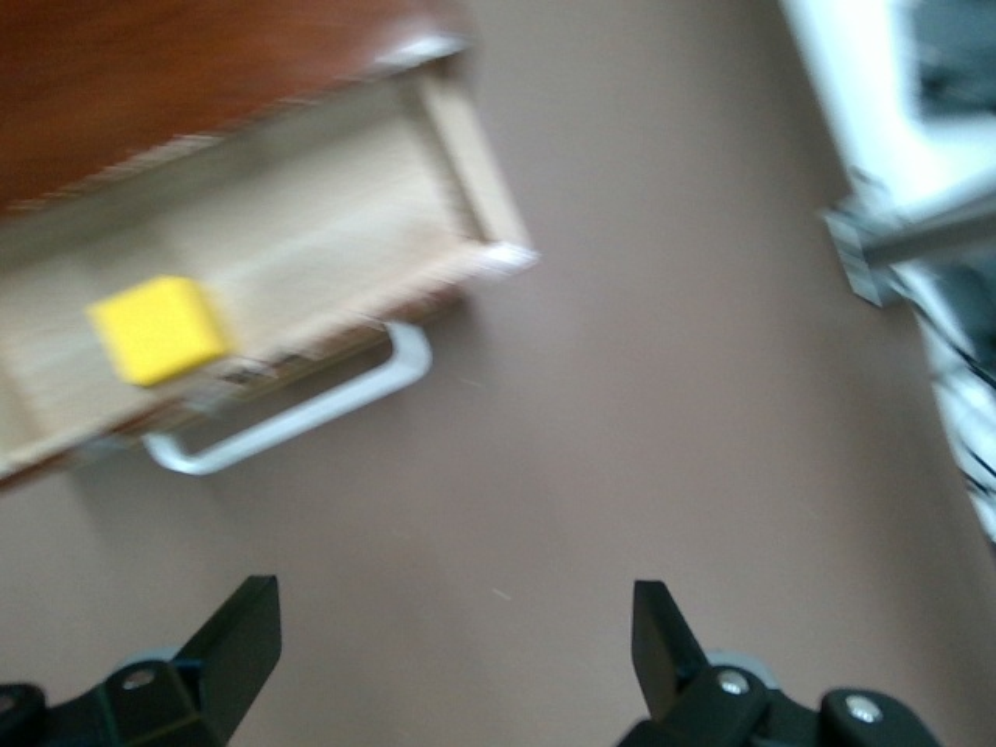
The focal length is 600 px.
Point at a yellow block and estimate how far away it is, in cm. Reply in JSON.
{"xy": [157, 327], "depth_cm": 35.1}
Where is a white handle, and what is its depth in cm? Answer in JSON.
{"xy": [410, 361], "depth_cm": 39.2}
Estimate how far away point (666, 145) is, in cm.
54.4
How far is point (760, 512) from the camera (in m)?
0.560
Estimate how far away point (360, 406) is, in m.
0.516
